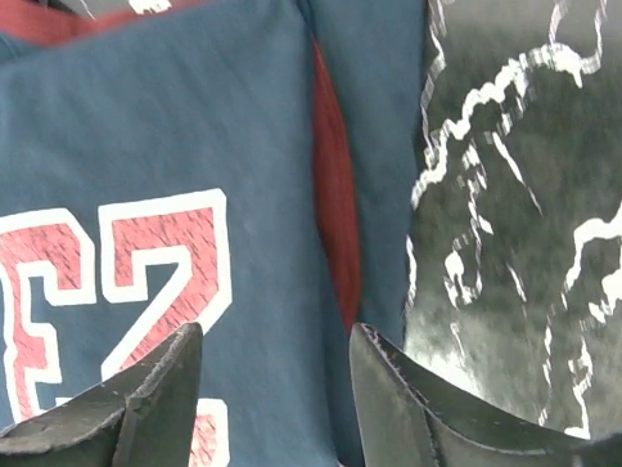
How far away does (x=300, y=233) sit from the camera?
183 millimetres

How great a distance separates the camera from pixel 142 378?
0.097 metres

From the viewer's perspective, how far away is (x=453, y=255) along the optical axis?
20.2 centimetres

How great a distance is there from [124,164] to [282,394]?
11.5 centimetres

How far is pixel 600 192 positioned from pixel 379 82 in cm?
8.8

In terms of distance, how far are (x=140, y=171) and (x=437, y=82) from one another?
12.3 centimetres

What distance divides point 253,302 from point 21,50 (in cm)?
17.4

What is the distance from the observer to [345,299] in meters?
0.204

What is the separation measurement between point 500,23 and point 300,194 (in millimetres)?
94

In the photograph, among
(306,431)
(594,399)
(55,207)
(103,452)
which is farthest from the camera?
(55,207)

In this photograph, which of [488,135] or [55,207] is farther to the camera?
[55,207]

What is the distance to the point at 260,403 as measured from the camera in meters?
0.179

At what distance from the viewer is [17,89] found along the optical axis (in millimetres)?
225

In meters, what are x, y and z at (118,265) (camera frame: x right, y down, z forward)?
(-0.081, 0.013, 0.206)

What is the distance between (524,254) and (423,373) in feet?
0.360

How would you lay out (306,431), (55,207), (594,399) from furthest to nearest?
(55,207)
(594,399)
(306,431)

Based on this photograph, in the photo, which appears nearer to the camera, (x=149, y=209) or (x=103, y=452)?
(x=103, y=452)

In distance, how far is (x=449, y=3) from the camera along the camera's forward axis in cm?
19.3

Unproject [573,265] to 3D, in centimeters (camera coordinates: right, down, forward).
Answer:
(9.6, 1.2, 18.9)

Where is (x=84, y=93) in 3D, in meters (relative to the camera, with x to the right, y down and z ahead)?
(-0.098, -0.060, 0.215)

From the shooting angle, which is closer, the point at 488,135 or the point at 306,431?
the point at 306,431

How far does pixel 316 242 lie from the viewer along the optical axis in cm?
18.7

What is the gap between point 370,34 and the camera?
0.645 ft
